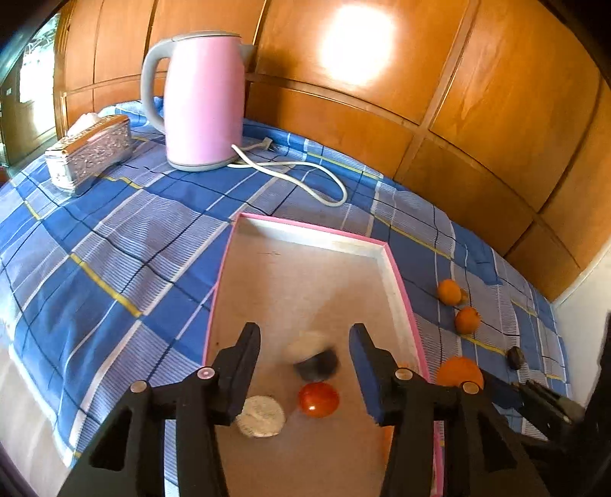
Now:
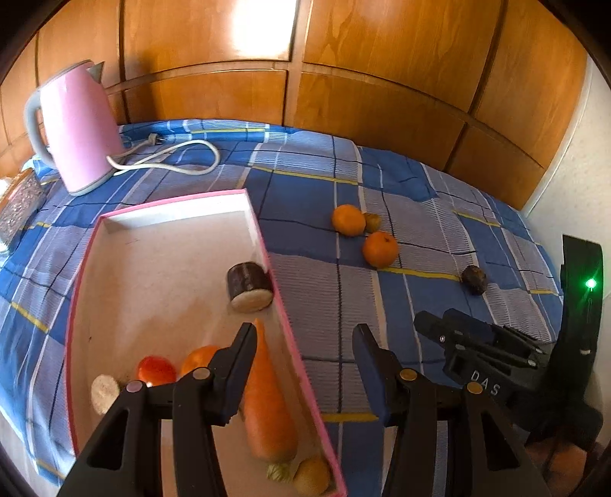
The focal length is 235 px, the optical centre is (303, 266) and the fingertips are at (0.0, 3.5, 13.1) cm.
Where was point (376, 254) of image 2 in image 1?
[466, 325]
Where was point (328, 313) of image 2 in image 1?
[434, 365]
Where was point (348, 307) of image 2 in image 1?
[445, 363]
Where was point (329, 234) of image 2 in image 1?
[433, 299]
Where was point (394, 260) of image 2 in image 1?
[472, 331]
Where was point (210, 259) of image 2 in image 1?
[353, 299]
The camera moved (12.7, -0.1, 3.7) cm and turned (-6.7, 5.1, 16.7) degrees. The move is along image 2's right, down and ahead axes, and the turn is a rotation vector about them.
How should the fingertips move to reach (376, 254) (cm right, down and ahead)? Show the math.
In image 1: (466, 325)
Lens distortion: too large to triangulate
Depth by eye ~ 23.6 cm
Right of the camera ~ 7.6 cm
Down from the camera ~ -1.3 cm
Offset = (right, down, depth) - fingertips = (7.6, -1.3, 23.6) - (0.0, 3.5, 13.1) = (7.6, -4.8, 10.5) cm
Would closing now pinch that exact spot? no
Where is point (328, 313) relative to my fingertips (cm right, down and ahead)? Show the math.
In image 1: (434, 365)
Lens distortion: too large to triangulate
Depth by eye ~ 20.6 cm
Right of the camera = (x - centre x) * depth / focal length = (328 - 303) * 20.6 / 235 = 2.2 cm
Down from the camera = (y - centre y) * depth / focal length = (313 - 266) * 20.6 / 235 = 4.1 cm
Offset = (right, down, depth) - fingertips = (2.2, 4.1, 20.6) - (0.0, 3.5, 13.1) = (2.2, 0.6, 7.5) cm
Would closing now pinch that exact spot? no
